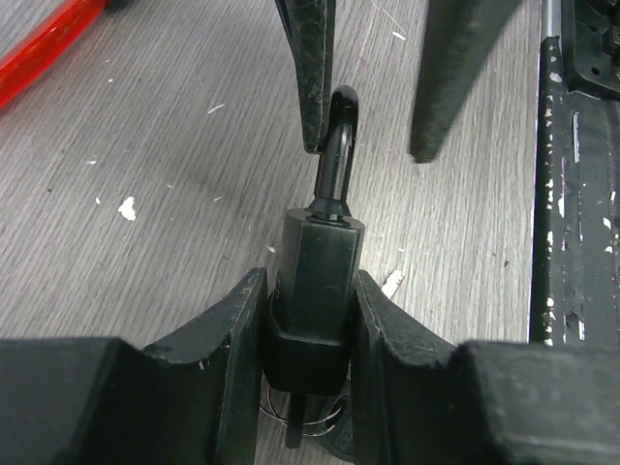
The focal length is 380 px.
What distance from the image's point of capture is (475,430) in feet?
0.135

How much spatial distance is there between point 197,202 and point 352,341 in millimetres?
94

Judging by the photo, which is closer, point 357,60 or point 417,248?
point 417,248

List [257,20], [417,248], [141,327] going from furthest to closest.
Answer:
[257,20] → [417,248] → [141,327]

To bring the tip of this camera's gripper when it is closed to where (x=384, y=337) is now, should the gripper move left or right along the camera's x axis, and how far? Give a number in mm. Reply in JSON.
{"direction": "right", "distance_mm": 18}

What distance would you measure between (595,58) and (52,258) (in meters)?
0.330

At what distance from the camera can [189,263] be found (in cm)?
15.7

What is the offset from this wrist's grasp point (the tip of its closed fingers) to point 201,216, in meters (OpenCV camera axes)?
(-0.045, -0.025, 0.016)

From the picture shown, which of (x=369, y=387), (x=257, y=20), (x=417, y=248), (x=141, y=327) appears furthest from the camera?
(x=257, y=20)

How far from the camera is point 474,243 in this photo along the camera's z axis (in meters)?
0.189

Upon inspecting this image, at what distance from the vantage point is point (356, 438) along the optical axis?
0.362ft

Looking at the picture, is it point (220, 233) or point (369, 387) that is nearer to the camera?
point (369, 387)

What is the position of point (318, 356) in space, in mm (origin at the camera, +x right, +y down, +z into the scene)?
(2, 32, 101)

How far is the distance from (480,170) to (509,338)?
8.8 cm

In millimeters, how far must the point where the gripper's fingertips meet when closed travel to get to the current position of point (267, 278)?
16

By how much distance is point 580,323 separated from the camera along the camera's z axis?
18.6cm

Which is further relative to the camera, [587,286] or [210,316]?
[587,286]

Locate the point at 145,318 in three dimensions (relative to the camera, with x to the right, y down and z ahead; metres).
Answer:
(-0.064, 0.033, 0.147)

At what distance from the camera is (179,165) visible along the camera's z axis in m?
0.172

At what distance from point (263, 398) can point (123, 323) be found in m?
0.061

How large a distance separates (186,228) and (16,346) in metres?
0.131

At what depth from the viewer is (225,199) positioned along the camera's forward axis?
0.170 meters

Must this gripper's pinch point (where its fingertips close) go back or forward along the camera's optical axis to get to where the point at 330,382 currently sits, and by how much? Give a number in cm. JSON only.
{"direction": "back", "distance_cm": 4.7}

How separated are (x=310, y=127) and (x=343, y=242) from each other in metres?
0.032

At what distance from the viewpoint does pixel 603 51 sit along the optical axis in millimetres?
252

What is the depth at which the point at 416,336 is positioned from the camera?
0.082 metres

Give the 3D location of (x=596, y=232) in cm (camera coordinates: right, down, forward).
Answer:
(15.8, -0.1, 20.7)
